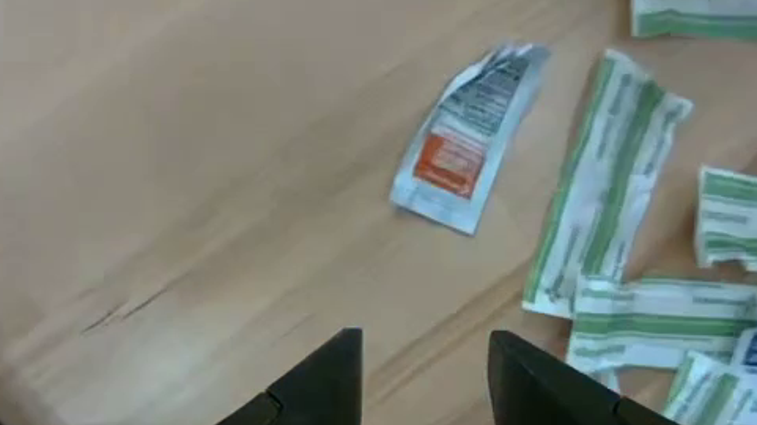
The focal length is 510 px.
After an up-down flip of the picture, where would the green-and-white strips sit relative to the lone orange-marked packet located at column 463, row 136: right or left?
right
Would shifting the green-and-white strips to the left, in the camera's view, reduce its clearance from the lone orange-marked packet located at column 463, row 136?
yes
